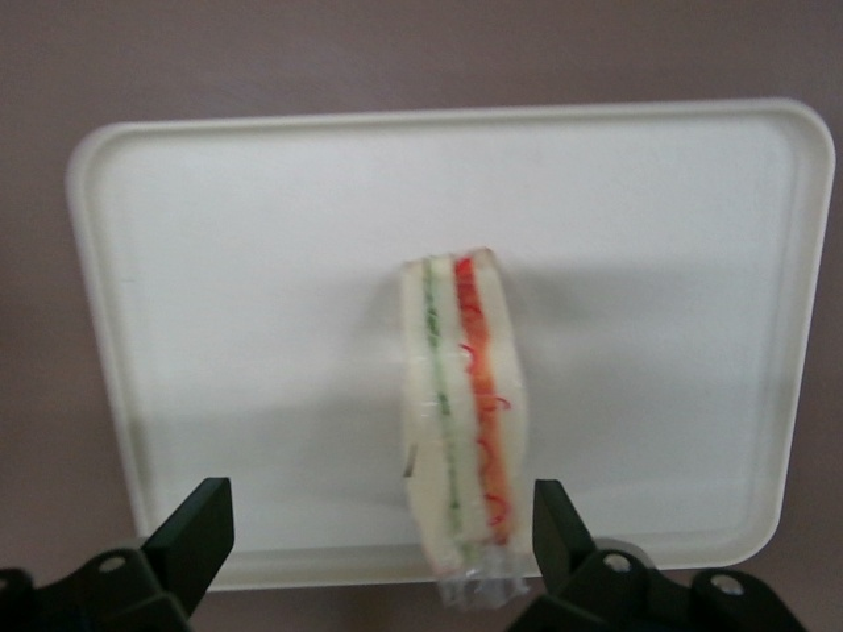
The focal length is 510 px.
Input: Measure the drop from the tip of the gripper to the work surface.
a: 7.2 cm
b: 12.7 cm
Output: b: 12.7 cm
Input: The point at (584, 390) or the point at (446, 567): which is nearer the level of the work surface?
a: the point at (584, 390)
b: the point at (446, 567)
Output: a: the point at (584, 390)
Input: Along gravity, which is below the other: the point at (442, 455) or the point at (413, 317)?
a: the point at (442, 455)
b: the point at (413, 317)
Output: b: the point at (413, 317)
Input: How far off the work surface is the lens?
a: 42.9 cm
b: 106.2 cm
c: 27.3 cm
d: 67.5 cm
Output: c: 27.3 cm
